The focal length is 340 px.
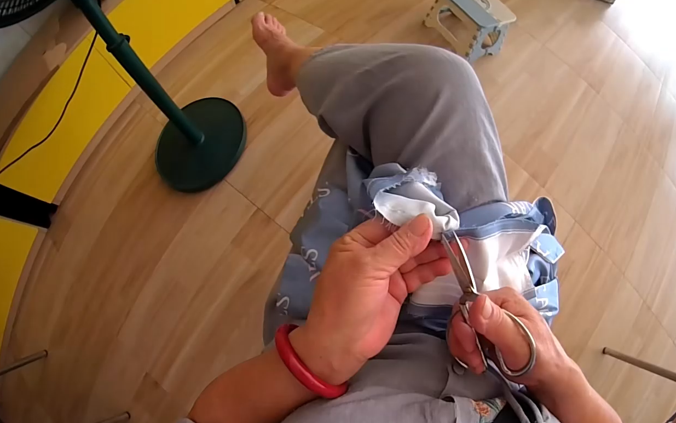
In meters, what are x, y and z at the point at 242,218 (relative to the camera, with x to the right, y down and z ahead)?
(-0.264, 0.012, 0.899)

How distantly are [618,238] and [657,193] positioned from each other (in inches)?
13.99

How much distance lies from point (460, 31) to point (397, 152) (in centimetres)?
95.7

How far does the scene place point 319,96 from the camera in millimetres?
393

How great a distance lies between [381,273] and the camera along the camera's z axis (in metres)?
0.216

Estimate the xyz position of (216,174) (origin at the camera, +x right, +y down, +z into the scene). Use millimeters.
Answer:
(-349, -115, 915)

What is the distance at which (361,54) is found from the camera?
0.356 meters

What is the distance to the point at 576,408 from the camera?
201 mm

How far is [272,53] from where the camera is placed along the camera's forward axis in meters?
0.592

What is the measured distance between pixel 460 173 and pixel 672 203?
1.362 meters

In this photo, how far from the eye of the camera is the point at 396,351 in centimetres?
27.7

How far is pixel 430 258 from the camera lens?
0.251 meters

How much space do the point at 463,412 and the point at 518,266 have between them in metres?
0.160

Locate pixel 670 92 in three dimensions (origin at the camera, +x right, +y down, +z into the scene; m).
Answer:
(1.660, -0.773, 1.024)

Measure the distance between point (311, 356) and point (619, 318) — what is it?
1.133 m

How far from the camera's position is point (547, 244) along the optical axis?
1.076 ft

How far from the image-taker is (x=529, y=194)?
908 millimetres

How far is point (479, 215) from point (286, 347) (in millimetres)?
217
